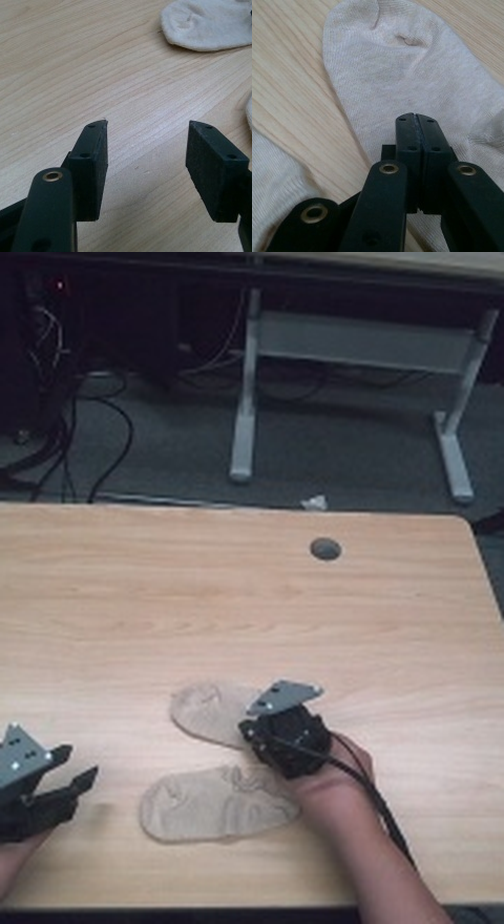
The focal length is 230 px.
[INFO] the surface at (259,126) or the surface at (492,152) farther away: the surface at (259,126)
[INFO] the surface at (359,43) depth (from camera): 138 millimeters
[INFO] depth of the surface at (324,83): 130 millimeters
